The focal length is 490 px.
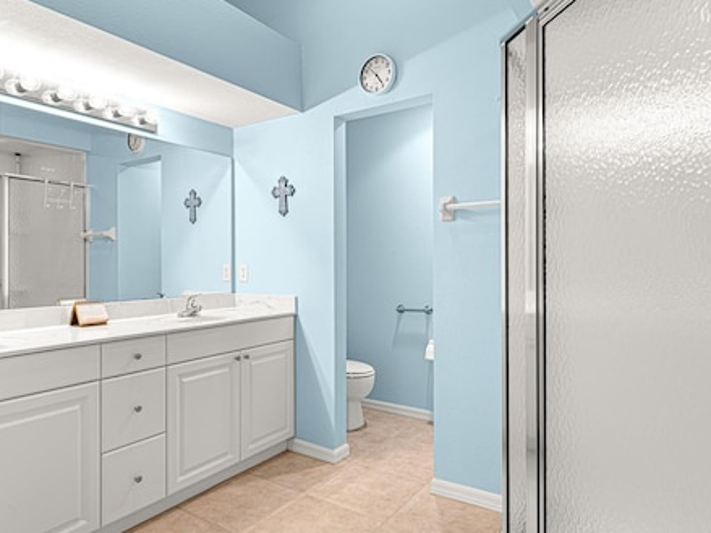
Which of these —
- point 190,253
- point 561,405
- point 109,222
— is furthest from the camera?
point 190,253

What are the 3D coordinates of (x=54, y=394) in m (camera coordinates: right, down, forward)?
(-1.10, 0.46, 1.78)

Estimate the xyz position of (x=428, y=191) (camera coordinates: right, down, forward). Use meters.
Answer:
(0.54, -0.55, 3.65)

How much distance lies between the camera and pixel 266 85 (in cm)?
270

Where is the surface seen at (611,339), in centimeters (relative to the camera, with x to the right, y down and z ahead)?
(57, 16, 113)

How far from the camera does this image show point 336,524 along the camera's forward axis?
219 centimetres

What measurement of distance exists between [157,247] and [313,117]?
1198mm

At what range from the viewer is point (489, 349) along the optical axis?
2.33 m

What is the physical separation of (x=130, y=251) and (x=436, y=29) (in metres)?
2.01

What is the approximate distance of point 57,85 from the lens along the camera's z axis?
230 cm

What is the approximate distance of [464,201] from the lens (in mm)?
2416

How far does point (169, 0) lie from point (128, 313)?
158cm

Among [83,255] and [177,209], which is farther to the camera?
[177,209]

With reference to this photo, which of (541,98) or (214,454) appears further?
(214,454)

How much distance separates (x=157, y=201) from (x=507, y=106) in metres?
2.09

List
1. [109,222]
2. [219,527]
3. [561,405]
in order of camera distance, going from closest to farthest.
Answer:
1. [561,405]
2. [219,527]
3. [109,222]

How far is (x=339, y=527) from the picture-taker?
2163 millimetres

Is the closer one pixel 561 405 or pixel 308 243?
pixel 561 405

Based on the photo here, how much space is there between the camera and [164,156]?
2882 mm

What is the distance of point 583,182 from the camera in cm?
122

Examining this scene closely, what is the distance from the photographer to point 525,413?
4.92 ft

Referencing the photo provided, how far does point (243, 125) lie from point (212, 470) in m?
2.06

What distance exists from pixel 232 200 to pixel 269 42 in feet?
3.27
